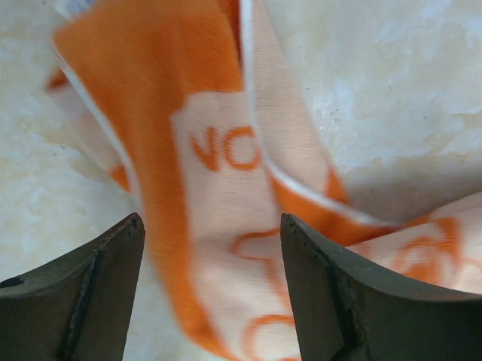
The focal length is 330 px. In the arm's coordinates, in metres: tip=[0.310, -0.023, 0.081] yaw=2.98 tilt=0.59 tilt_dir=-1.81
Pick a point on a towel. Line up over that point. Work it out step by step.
Towel: pixel (172, 86)
Going straight down, the gripper lands at: (207, 188)
Error right in the image ≈ -0.020 m
Error up in the image ≈ 0.060 m
Image right, in the arm's axes = (cos(yaw), sin(yaw)) = (cos(2.98), sin(2.98)) = (-0.987, 0.161)
Image up, in the arm's axes = (-sin(yaw), cos(yaw)) = (-0.161, -0.987)
Move = error right × image right + error up × image up = -0.020 × (-0.987, 0.161) + 0.060 × (-0.161, -0.987) = (0.010, -0.062) m
New position = tip + move = (0.310, -0.023) + (0.010, -0.062) = (0.320, -0.085) m
Length of the move = √(0.010² + (-0.062)²) = 0.063 m
Lined up already (within 0.02 m)? 0.063 ≥ 0.02, so no
